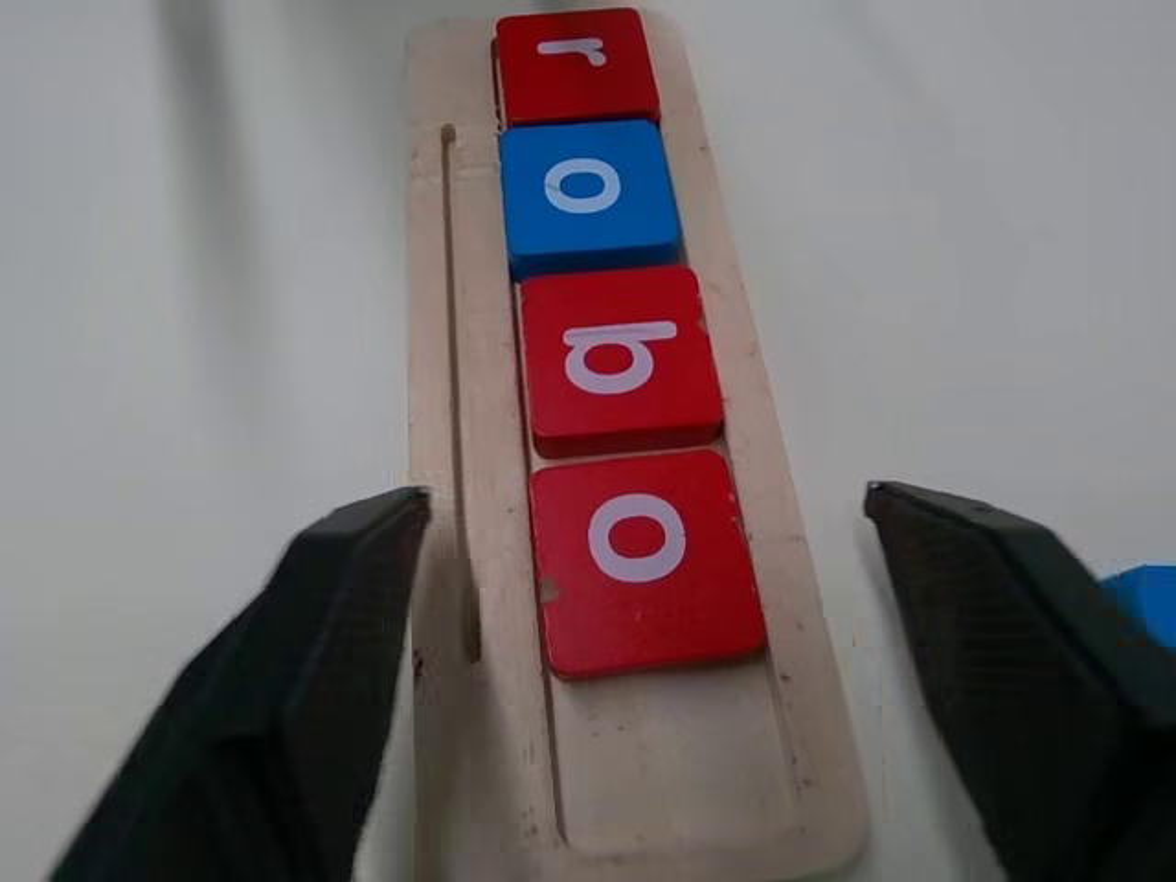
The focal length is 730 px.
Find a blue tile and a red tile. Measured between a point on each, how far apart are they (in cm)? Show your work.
Blue tile: pixel (585, 184), depth: about 12.6 cm
Red tile: pixel (621, 377), depth: about 11.0 cm
Offset in the image plane: about 3.5 cm
Depth offset = 12.6 - 11.0 = 1.6 cm
Total distance = sqrt(offset in the image plane^2 + depth offset^2) = sqrt(3.5^2 + 1.6^2) = 3.8 cm
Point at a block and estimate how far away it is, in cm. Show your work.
Location: (644, 561)
Opposite edges: (631, 458), (659, 668)
Apparent span = sqrt((659 - 631)^2 + (668 - 458)^2) = 212 px
Actual span: about 2.9 cm
Depth = focal length * actual span / apparent span = 730 * 2.9 / 212 = 10.0 cm
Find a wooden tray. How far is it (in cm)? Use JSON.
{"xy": [712, 772], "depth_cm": 9.2}
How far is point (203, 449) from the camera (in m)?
0.123
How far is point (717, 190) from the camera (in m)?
0.135
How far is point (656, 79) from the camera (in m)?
0.146
